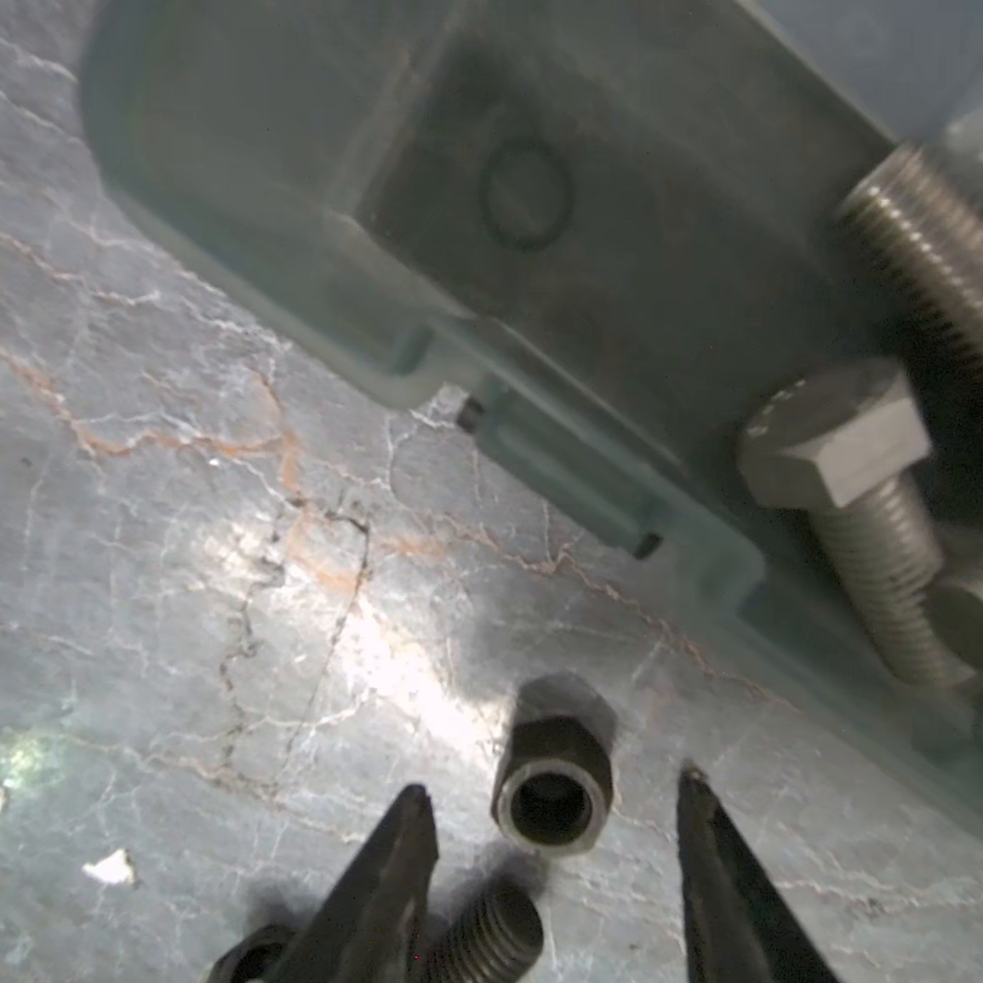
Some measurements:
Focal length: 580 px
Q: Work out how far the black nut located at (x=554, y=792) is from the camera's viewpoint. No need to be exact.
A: 11 centimetres
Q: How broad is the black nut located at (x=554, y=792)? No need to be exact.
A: 2 centimetres
